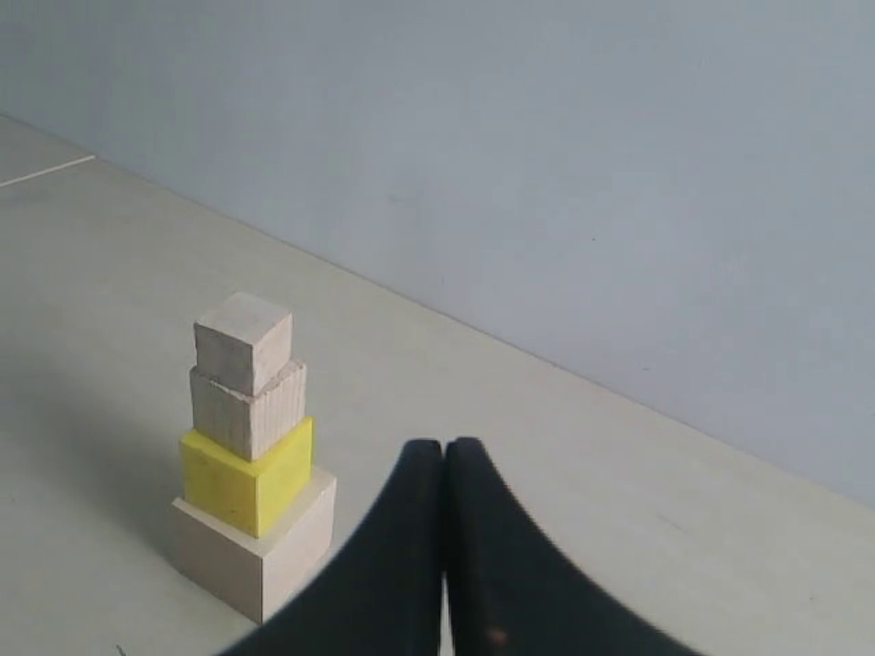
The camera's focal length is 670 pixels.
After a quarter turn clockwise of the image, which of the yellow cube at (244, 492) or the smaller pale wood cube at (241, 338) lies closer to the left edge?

the yellow cube

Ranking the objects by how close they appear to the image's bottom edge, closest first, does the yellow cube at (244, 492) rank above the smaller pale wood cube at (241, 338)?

yes

